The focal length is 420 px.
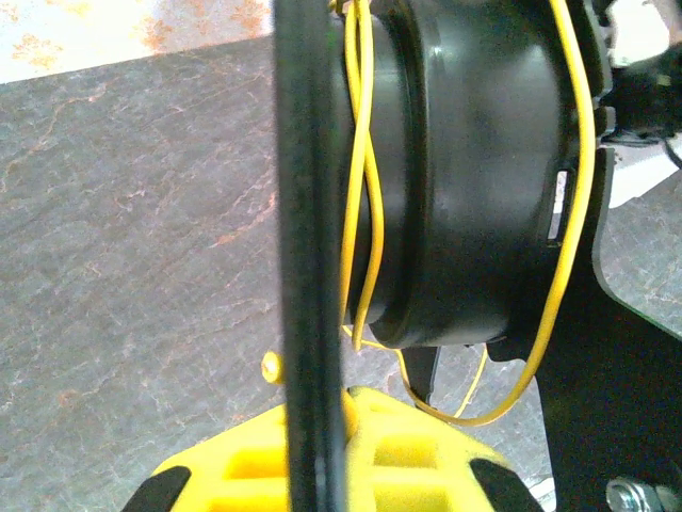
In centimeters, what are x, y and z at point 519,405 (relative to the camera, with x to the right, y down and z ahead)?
(21.5, 17.4, 48.8)

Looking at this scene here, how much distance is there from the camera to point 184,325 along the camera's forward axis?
1.554 feet

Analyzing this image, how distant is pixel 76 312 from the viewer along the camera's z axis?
1.523 ft

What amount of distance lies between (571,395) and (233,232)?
46.5 centimetres

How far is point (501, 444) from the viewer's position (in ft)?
1.542

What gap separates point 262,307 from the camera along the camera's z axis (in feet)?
1.616

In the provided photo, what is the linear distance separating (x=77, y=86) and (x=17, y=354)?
361 millimetres

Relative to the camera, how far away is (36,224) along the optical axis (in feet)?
1.621

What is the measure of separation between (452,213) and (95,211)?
0.524m

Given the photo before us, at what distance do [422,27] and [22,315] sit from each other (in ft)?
1.725

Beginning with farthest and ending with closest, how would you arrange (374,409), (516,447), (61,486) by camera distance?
1. (516,447)
2. (61,486)
3. (374,409)

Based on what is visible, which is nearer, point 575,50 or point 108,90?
point 575,50

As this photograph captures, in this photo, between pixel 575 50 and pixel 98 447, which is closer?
pixel 575 50

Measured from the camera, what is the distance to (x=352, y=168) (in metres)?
0.092

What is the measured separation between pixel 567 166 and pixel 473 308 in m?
0.041

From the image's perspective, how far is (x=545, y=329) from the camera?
0.103m

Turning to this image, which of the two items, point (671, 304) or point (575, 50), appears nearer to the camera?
point (575, 50)

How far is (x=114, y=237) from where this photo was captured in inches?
19.69

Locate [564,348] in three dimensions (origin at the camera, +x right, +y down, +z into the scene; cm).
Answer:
(5.6, 2.3, 10.3)

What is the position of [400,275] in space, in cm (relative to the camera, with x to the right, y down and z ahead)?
(1.6, 0.5, 10.7)

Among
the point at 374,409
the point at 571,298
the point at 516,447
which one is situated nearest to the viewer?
the point at 374,409

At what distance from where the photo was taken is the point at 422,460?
0.068 meters

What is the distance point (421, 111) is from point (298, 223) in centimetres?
6.4
